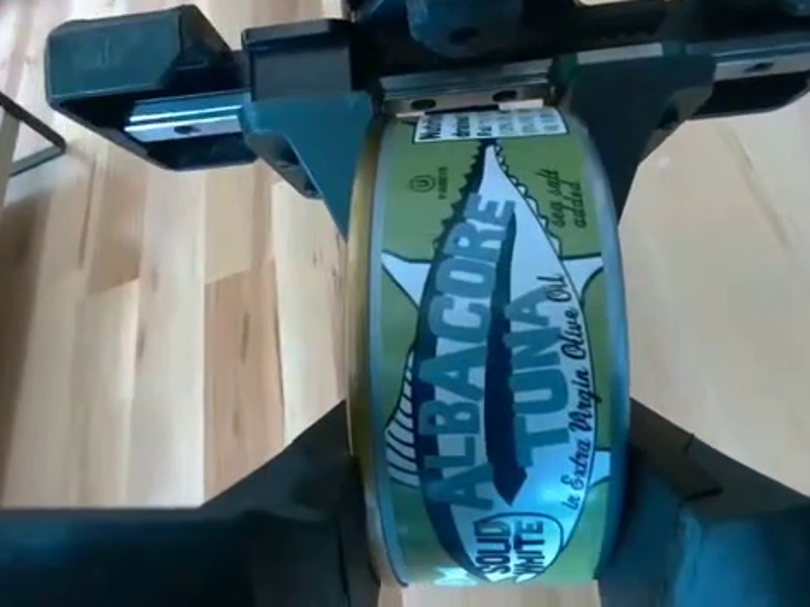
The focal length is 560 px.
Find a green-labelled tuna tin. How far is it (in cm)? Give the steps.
Pixel: (488, 354)
Endpoints: (350, 351), (626, 343)
Size in pixels = sqrt((626 - 350)^2 + (351 - 343)^2) = 276 px
Actual size: about 3.7 cm
Distance from the camera = focal length * actual size / size in pixels = 560 * 3.7 / 276 = 7.5 cm
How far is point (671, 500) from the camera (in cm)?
6.2
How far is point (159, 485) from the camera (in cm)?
26.0
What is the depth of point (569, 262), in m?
0.08
